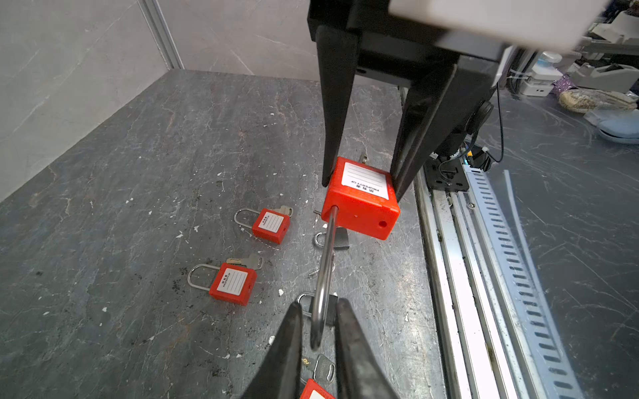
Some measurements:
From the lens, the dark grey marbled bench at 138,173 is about 0.426 meters away.
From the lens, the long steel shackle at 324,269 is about 0.088 meters away.
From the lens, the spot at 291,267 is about 0.316 meters away.
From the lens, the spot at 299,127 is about 0.522 meters away.
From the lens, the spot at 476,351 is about 0.257 meters away.
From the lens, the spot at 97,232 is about 0.346 meters away.
